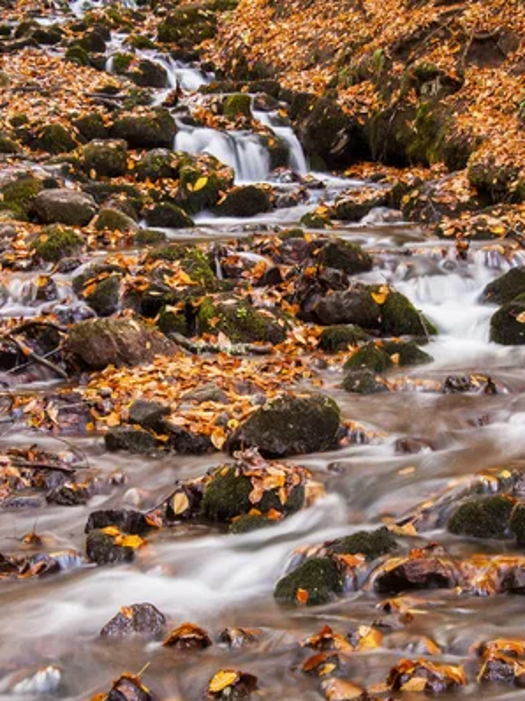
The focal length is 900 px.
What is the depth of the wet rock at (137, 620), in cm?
516.8
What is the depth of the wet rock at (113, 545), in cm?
604.3
